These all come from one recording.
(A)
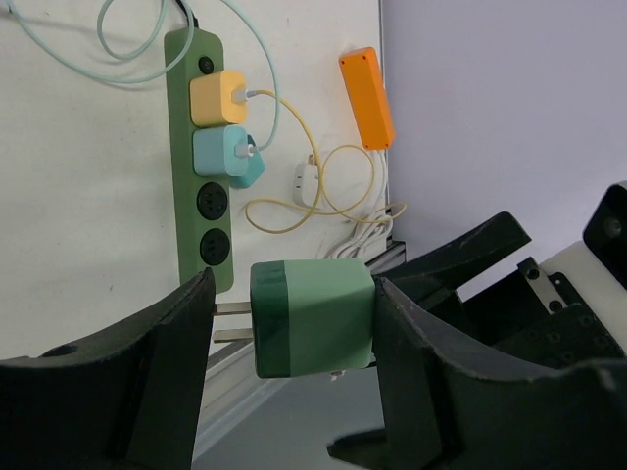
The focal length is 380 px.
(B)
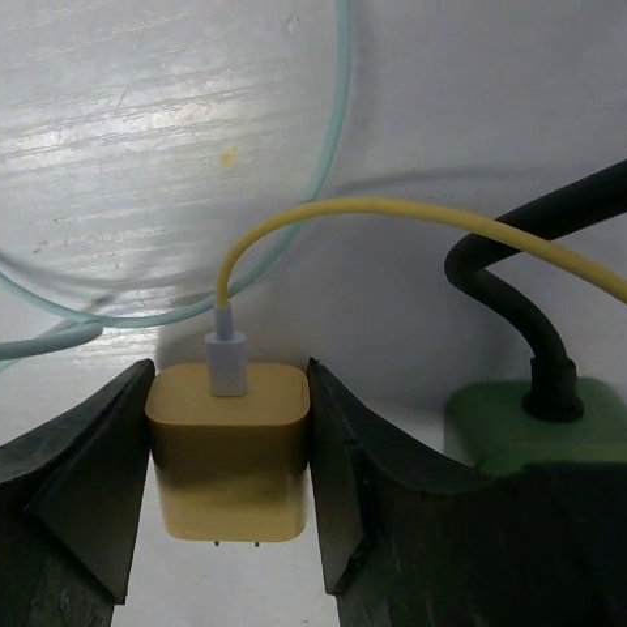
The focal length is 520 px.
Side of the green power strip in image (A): left.
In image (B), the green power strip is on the right.
